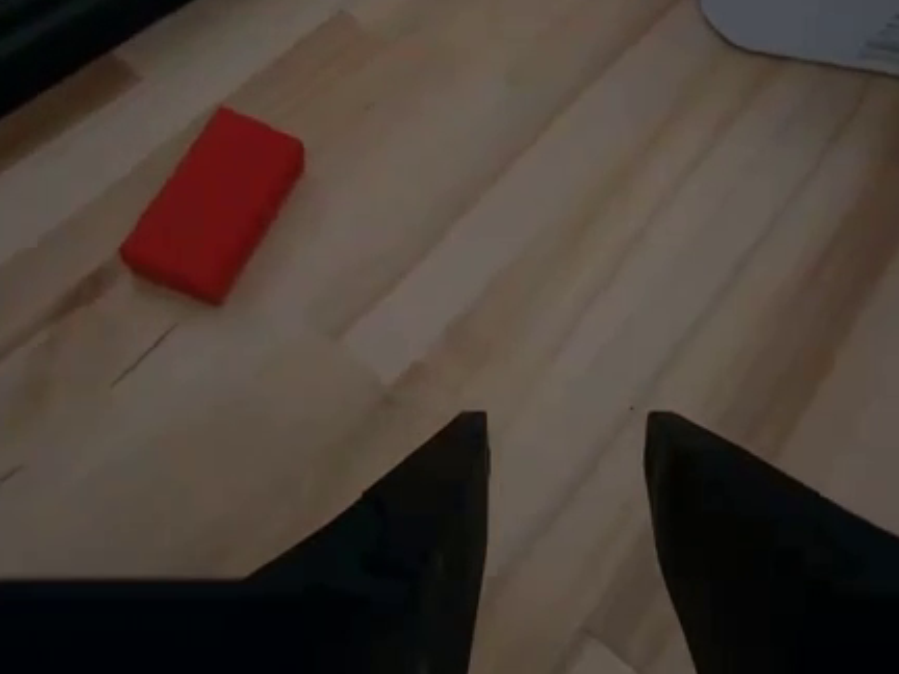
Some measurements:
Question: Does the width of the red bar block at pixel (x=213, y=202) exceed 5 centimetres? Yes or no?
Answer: No

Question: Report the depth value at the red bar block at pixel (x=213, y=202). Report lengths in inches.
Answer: In camera coordinates, the red bar block at pixel (x=213, y=202) has a depth of 8.3 inches.

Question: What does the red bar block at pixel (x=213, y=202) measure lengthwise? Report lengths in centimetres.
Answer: The true length of the red bar block at pixel (x=213, y=202), not its pixel size, is 6.3 centimetres.

